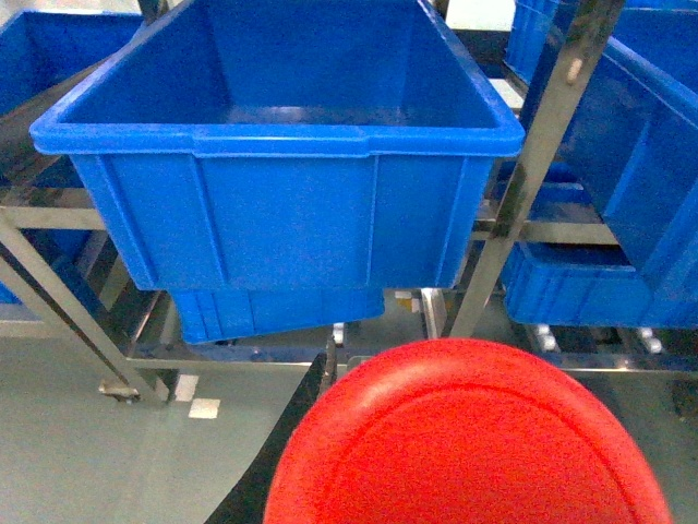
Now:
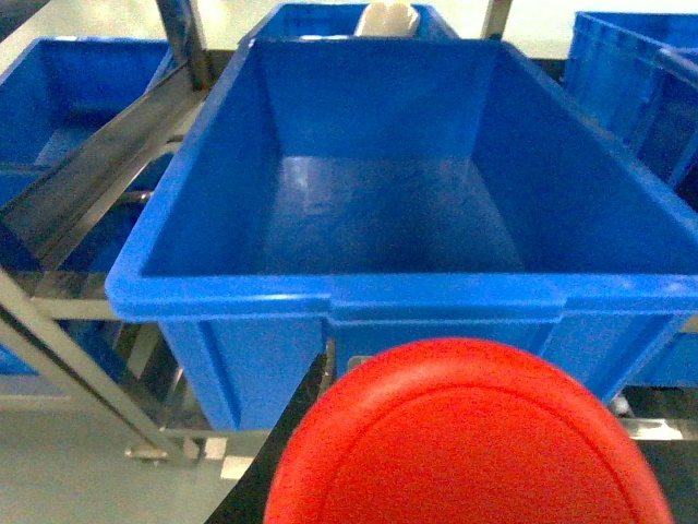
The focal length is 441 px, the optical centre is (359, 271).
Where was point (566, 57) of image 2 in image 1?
[510, 28]
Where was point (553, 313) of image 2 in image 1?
[358, 149]
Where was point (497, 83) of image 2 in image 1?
[415, 36]
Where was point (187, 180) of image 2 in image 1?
[111, 78]
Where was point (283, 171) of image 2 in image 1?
[231, 118]
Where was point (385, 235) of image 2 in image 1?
hidden
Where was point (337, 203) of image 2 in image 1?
hidden
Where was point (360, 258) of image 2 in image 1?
hidden
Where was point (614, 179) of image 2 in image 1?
[462, 87]
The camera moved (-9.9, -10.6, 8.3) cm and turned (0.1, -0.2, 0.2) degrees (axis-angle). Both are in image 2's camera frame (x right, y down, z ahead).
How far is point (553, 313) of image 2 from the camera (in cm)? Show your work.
Same point in image 1: (358, 149)
Lens distortion: small
Corrected for the turn = (358, 149) rotated by (-0.1, 0.2, -0.2) degrees = (359, 150)
Shift in x = 359 - 553 = -194 px
Pixels from centre = 359 - 359 = 0 px
Depth = (focal length × move right - pixels from centre × move ahead) / shift = (441 × (-9.9) - 0 × 8.3) / (-194) = (-4365.9 - 0) / (-194) = -4365.9 / (-194) = 22.5 cm
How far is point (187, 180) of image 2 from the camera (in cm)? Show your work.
Same point in image 1: (111, 78)
Lens distortion: small
Corrected for the turn = (111, 78) rotated by (-0.1, 0.2, -0.2) degrees = (113, 80)
Shift in y = 80 - 180 = -100 px
Pixels from centre = 80 - 271 = -191 px
Depth = (focal length × move down - pixels from centre × move ahead) / shift = (441 × (-10.6) - (-191) × 8.3) / (-100) = (-4674.6 - (-1585.3)) / (-100) = -3089.3 / (-100) = 30.9 cm
